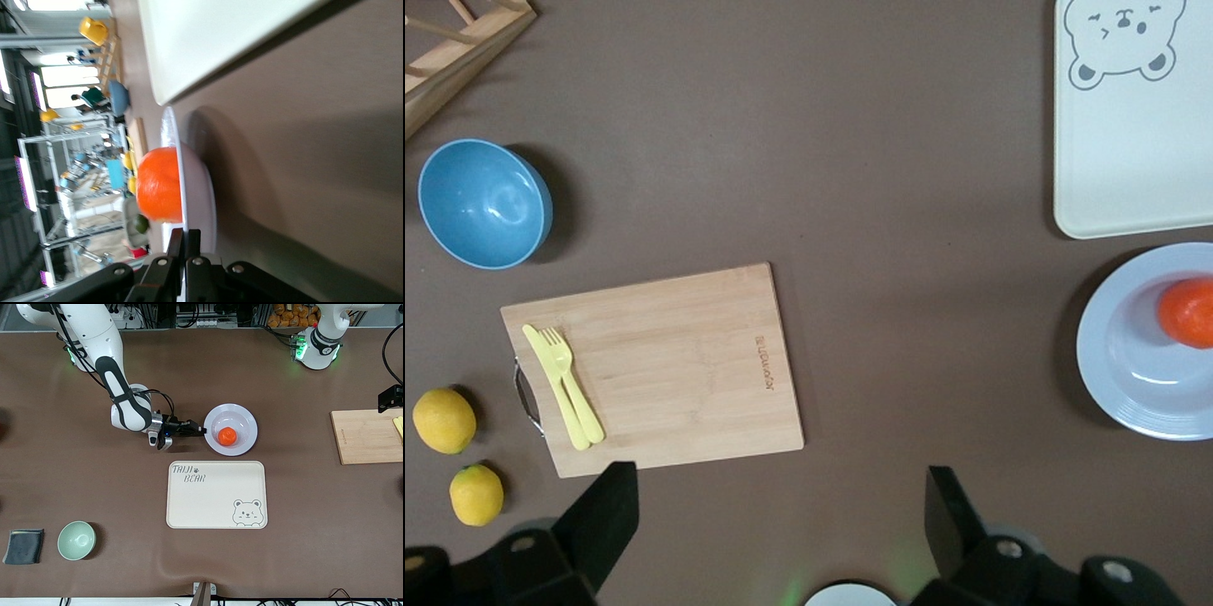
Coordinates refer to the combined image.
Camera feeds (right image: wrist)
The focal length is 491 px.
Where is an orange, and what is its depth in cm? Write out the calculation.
Pixel: (1189, 313)
Opposite edges: (1184, 281), (1184, 344)
Apparent span = 344 − 281 = 63 px
True span ≈ 7.0 cm
Depth = focal length × true span ÷ apparent span = 491 × 7.0 ÷ 63 = 54.6 cm
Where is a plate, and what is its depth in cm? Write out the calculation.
Pixel: (1127, 366)
Opposite edges: (1145, 253), (1145, 434)
Apparent span = 434 − 253 = 181 px
True span ≈ 21.9 cm
Depth = focal length × true span ÷ apparent span = 491 × 21.9 ÷ 181 = 59.4 cm
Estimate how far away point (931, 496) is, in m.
0.143
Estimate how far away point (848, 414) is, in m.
0.613
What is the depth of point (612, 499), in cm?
13.2
